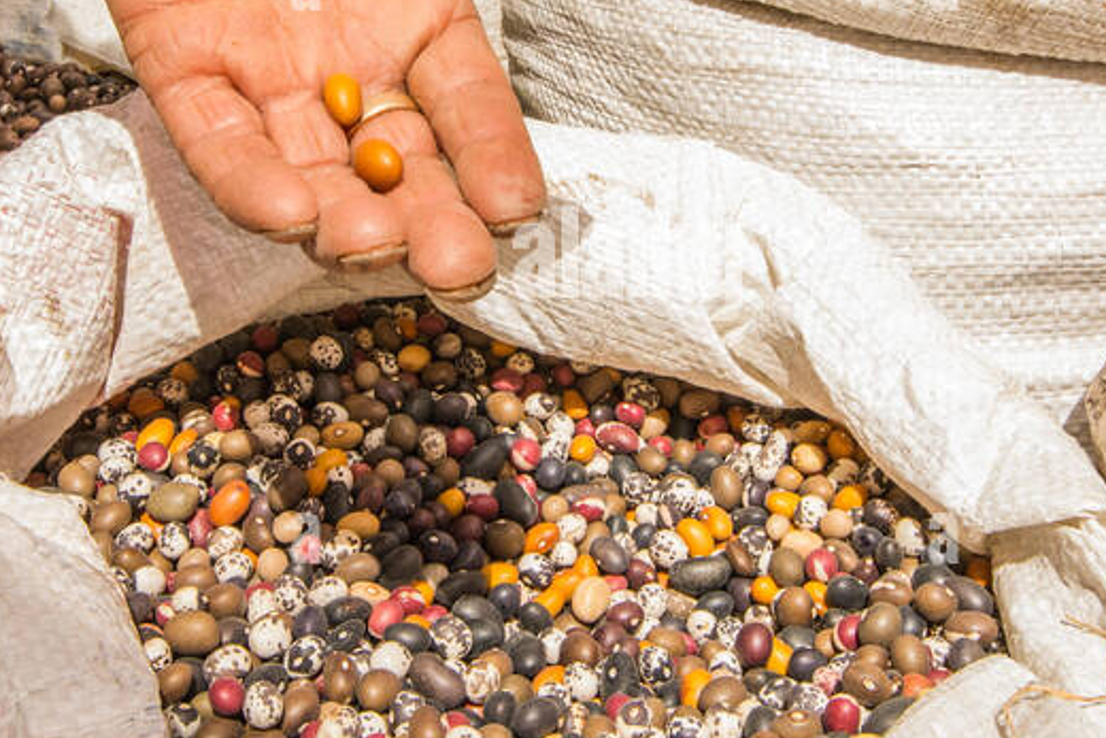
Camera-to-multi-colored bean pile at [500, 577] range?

613 mm

